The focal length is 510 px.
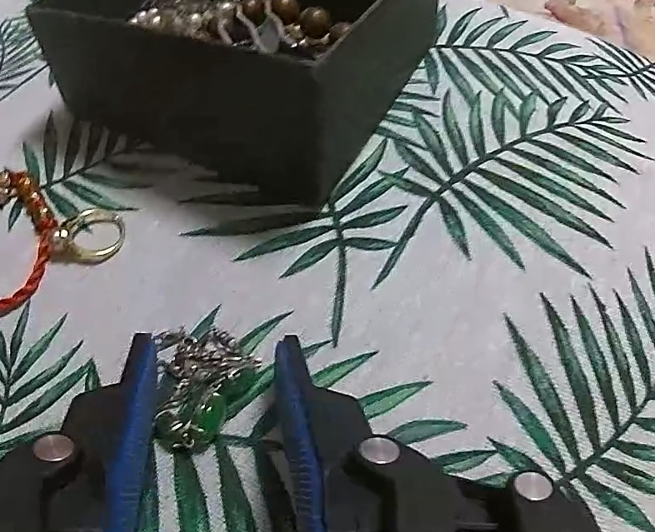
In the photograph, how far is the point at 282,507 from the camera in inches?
4.53

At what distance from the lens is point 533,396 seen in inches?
5.21

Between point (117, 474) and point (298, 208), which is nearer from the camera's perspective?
point (117, 474)

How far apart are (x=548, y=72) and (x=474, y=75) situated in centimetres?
4.2

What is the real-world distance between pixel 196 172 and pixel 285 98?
5.8cm

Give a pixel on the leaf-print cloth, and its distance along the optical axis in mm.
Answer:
(510, 264), 157 mm

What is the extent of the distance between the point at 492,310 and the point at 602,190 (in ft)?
0.252

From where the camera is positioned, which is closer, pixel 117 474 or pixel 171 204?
pixel 117 474

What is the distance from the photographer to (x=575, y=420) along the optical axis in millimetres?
128

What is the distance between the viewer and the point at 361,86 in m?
0.156

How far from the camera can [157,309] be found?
0.146 m

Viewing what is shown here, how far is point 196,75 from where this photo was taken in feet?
0.466

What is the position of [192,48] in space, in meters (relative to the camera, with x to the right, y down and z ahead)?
(-0.037, -0.062, 0.133)

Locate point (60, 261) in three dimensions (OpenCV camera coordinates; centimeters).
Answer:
(-8.8, 0.0, 15.4)

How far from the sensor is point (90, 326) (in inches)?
5.55

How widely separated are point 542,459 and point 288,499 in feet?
0.219

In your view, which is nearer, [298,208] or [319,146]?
[319,146]

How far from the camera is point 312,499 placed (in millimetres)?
75
